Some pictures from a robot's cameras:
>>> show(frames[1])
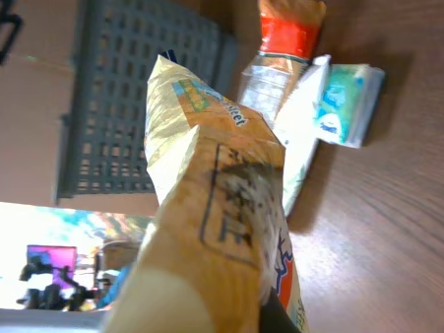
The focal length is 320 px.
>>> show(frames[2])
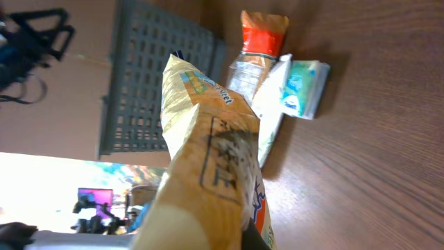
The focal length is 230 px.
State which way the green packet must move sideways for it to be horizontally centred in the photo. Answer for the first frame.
left

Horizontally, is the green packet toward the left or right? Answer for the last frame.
right

